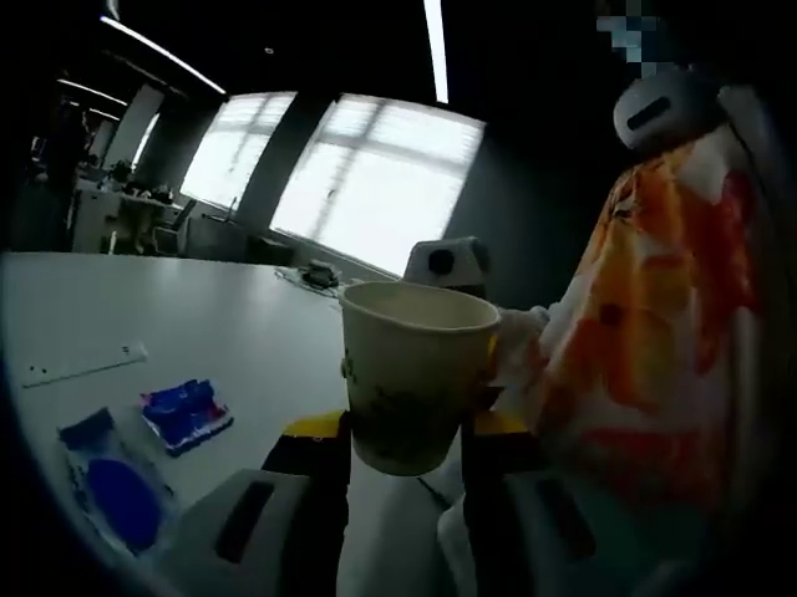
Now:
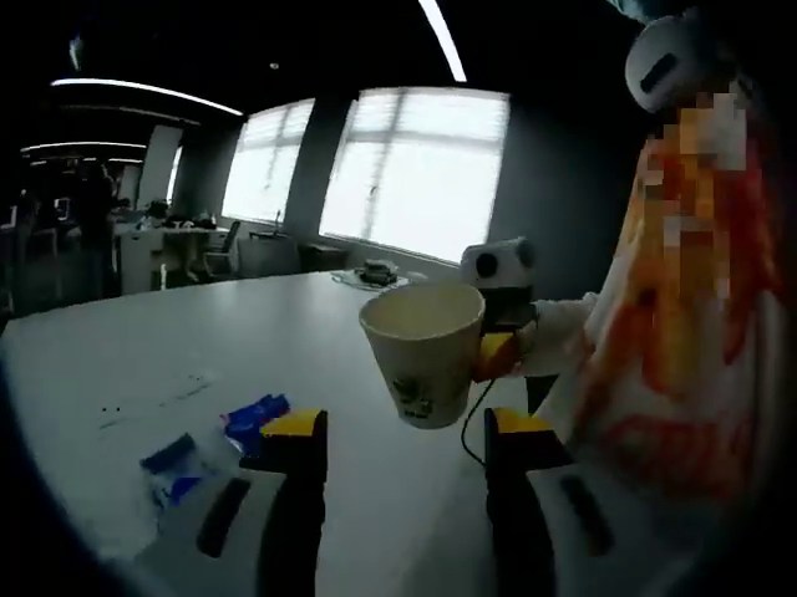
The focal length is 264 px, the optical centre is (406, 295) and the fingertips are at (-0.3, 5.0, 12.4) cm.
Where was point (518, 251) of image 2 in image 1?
[475, 249]
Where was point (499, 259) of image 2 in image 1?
[456, 255]
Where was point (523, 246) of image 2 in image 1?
[480, 246]
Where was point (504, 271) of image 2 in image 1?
[461, 268]
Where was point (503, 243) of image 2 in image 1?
[460, 239]
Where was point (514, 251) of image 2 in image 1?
[471, 248]
